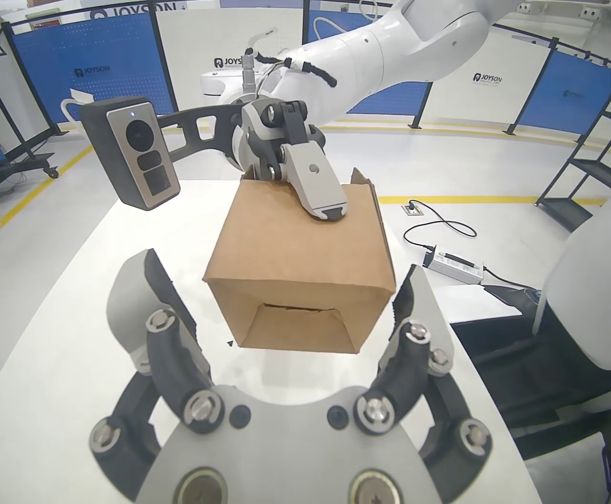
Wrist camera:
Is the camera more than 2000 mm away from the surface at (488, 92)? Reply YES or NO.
YES

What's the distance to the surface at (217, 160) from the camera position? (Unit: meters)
2.05 m

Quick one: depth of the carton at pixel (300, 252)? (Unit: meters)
0.10 m

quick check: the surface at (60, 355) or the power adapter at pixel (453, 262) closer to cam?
the surface at (60, 355)

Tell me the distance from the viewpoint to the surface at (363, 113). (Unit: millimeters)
2773 mm

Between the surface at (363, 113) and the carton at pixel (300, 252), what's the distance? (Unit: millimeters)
3327 mm

